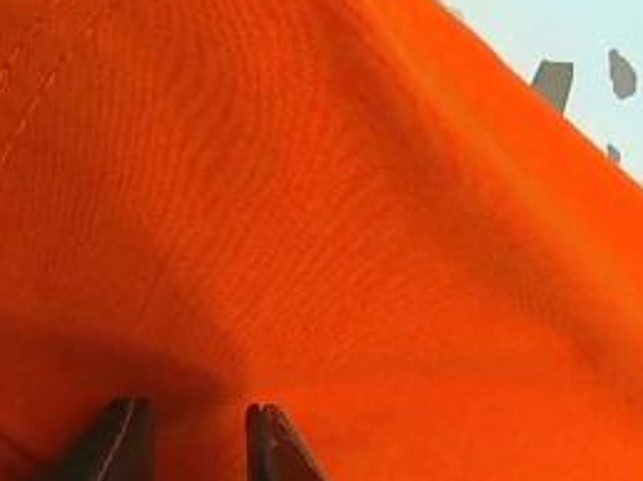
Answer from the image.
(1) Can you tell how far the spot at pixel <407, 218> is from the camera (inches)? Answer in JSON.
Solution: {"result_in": 6.6}
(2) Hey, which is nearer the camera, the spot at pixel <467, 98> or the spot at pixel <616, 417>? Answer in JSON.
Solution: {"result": "spot at pixel <467, 98>"}
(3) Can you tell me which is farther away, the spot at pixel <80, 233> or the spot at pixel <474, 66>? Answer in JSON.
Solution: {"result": "spot at pixel <474, 66>"}
